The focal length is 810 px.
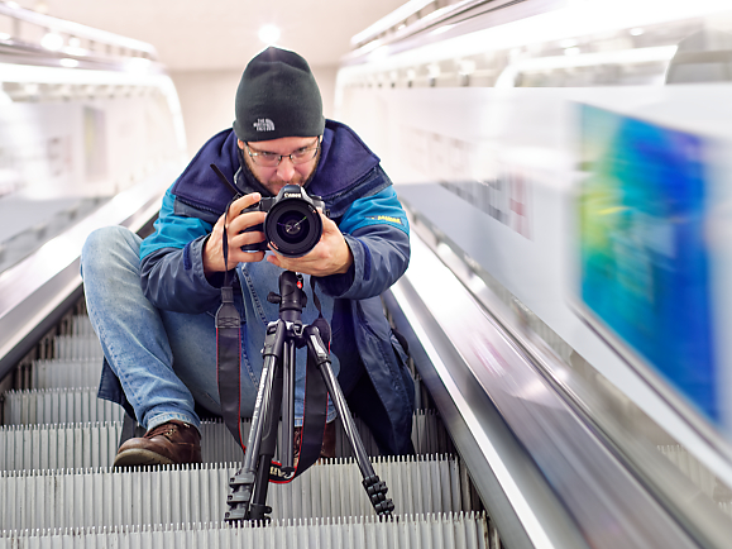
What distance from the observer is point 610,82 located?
5.26ft

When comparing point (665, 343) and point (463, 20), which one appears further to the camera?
point (463, 20)

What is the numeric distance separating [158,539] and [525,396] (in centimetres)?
86

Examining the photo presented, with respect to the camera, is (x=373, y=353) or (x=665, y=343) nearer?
(x=665, y=343)

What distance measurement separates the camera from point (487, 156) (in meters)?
2.68

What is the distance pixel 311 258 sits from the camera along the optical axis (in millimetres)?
1930

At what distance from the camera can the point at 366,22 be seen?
14.3 meters

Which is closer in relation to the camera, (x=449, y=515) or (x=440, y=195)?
(x=449, y=515)

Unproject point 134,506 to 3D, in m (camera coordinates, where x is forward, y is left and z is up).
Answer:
(2.02, 0.58, -0.58)

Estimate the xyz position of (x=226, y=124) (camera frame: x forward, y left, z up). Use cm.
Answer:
(1719, 298, 320)

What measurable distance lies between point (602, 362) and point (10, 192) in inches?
109

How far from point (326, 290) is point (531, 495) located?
0.79m

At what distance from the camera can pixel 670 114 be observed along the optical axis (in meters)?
1.31

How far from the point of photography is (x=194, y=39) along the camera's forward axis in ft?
49.8

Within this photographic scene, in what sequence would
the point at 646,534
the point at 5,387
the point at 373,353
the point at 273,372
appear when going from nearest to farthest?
the point at 646,534
the point at 273,372
the point at 373,353
the point at 5,387

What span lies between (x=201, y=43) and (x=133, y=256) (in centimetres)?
1386

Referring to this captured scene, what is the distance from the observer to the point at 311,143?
2.25 metres

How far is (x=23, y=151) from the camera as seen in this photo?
364 centimetres

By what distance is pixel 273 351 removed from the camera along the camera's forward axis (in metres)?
1.82

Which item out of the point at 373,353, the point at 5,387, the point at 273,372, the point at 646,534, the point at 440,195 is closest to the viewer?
the point at 646,534

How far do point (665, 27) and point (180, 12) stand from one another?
45.0 feet

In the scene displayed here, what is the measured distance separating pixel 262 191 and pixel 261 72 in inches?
13.2

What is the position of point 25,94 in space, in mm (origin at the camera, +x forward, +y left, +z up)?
(3743, 1593, 844)
